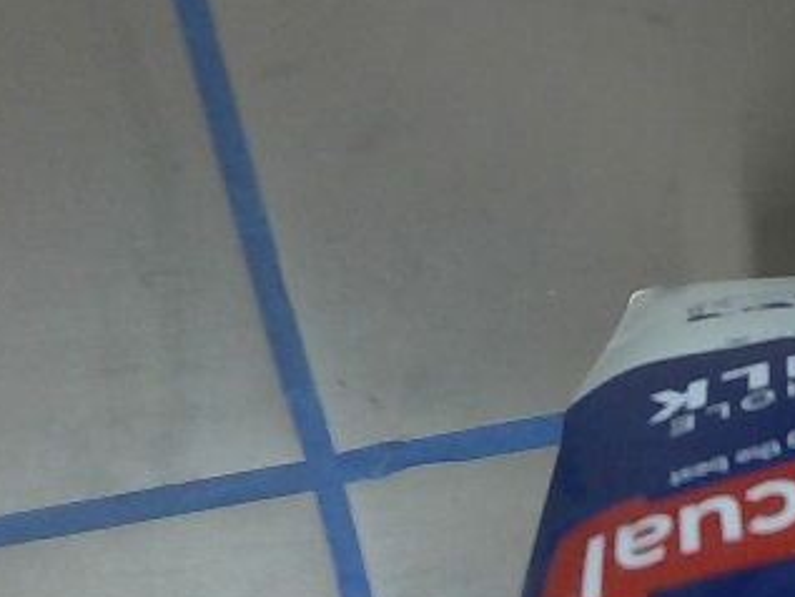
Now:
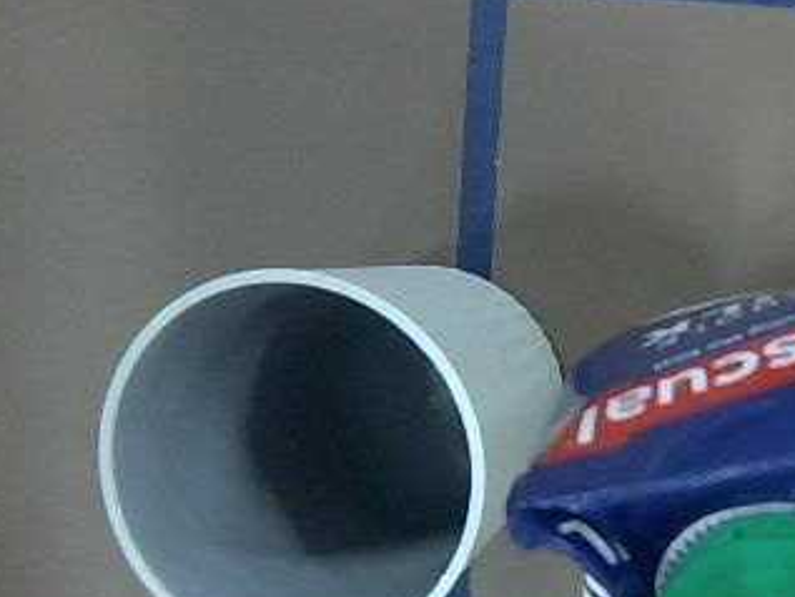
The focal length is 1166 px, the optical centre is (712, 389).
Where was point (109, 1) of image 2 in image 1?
out of view
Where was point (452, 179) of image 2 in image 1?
out of view
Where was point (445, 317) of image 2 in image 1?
out of view
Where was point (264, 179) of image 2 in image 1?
out of view
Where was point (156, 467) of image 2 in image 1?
out of view
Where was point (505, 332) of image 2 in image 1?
out of view
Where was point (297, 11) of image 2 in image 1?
out of view
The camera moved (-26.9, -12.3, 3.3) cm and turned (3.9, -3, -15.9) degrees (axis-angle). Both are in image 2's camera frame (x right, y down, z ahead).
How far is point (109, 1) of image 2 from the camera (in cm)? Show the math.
Same point in image 1: out of view, so can't triangulate
Estimated depth ≈ 32.3 cm
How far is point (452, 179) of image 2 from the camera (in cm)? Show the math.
Same point in image 1: out of view, so can't triangulate
Estimated depth ≈ 32.2 cm
